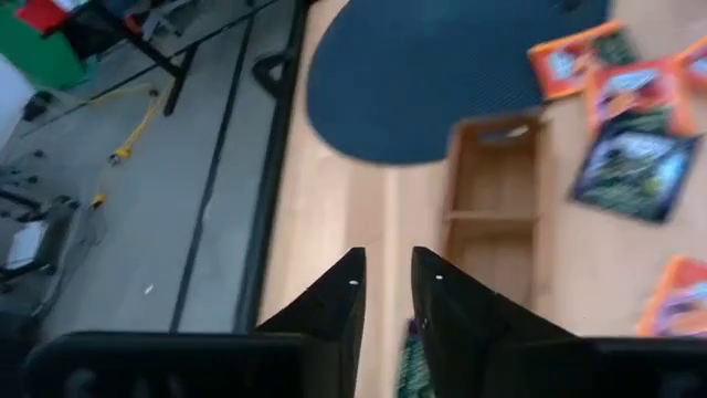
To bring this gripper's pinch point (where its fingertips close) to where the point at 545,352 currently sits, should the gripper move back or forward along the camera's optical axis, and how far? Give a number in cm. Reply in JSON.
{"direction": "back", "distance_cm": 6.6}

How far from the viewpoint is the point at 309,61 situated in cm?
55.0

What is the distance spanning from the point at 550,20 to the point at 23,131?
5.551m

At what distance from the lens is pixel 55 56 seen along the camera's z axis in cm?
367.3

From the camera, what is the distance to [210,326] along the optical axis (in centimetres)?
156.6

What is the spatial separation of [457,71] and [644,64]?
0.551 feet

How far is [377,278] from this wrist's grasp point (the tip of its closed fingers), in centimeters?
23.9

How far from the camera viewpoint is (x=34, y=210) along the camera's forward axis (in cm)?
275.9

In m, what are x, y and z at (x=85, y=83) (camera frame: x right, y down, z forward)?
(-3.007, -1.324, 3.927)

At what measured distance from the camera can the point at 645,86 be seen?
0.295 m

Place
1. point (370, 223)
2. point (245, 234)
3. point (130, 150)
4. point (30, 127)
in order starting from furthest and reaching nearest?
1. point (30, 127)
2. point (130, 150)
3. point (245, 234)
4. point (370, 223)

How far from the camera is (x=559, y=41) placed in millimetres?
351

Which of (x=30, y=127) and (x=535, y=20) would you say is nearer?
(x=535, y=20)

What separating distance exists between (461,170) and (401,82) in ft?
0.581

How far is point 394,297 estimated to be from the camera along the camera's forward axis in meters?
0.327

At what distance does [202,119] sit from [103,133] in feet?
4.578

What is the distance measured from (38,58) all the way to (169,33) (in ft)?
4.878

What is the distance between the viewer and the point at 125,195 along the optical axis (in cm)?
245.1

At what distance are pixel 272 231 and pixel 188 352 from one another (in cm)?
40.8

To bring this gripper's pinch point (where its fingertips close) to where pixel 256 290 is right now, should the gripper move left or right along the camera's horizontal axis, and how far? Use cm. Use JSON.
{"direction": "left", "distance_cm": 12.0}

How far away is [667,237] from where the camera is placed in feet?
0.821

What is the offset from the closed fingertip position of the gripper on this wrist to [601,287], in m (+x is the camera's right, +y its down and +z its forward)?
(0.167, 0.042, 0.146)

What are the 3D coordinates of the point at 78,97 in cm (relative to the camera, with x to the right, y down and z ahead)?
(-300.1, -113.5, 382.6)

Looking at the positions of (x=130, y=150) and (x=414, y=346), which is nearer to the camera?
(x=414, y=346)

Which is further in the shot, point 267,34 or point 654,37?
point 267,34

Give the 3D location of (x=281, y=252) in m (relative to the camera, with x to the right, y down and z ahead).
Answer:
(-0.087, 0.057, 0.413)

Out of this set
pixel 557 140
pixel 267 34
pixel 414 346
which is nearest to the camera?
pixel 414 346
